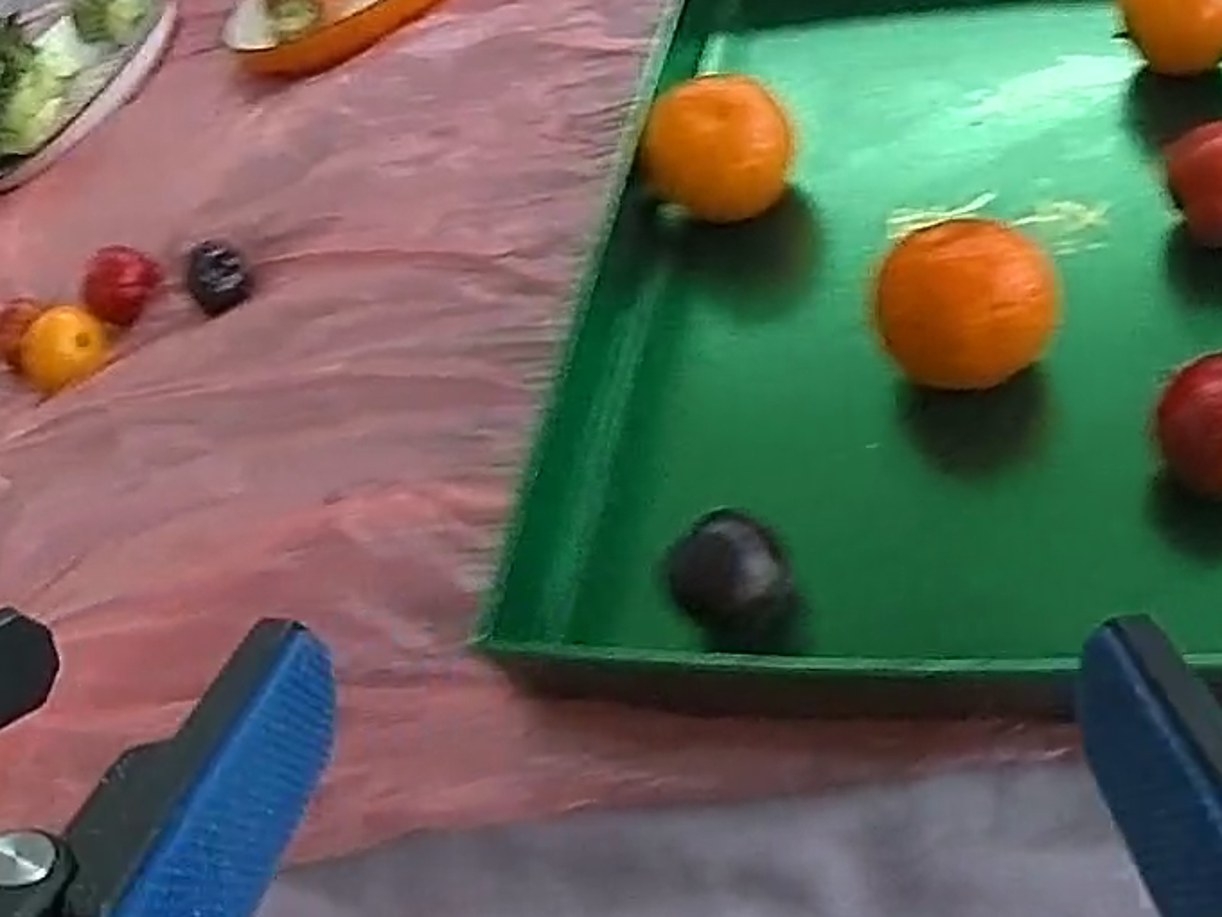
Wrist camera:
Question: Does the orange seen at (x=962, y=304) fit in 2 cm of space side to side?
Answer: nope

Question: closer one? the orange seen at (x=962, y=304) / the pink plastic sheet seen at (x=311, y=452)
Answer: the orange

